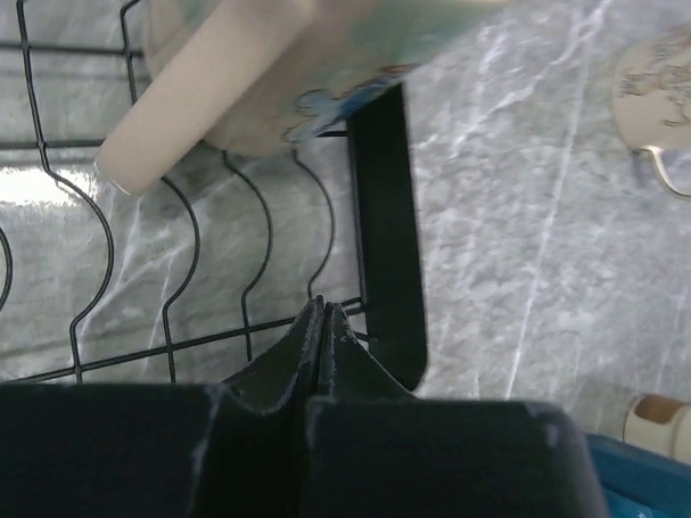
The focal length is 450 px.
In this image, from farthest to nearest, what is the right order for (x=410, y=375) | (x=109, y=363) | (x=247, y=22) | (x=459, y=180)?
(x=459, y=180) > (x=410, y=375) > (x=109, y=363) > (x=247, y=22)

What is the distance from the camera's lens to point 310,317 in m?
0.126

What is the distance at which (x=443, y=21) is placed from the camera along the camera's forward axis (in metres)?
0.100

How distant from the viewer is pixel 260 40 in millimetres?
105

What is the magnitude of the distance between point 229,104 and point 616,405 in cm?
44.3

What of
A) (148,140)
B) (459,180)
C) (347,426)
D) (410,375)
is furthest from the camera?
(459,180)

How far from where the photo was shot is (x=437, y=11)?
0.096m

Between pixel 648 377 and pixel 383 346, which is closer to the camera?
pixel 383 346

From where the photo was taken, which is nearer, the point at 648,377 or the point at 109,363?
the point at 109,363

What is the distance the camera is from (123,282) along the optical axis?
0.207 m

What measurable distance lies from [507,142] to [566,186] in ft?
0.251

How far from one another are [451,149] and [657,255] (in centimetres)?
28.2

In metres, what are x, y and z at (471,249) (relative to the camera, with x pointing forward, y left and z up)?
(0.315, -0.089, 0.006)

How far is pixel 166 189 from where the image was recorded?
21.5 cm

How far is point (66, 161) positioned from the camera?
0.194 meters

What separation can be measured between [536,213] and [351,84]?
0.264 m

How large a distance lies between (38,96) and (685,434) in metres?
0.506

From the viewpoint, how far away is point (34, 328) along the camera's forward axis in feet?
0.625

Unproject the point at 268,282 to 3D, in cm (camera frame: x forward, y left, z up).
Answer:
(24.2, 4.2, -1.3)

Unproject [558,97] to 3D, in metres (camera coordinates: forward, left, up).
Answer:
(0.358, -0.172, 0.131)

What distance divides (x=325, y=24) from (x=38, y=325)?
177 mm

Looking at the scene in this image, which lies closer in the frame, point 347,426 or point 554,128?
point 347,426

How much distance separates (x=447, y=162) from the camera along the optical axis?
30.2cm
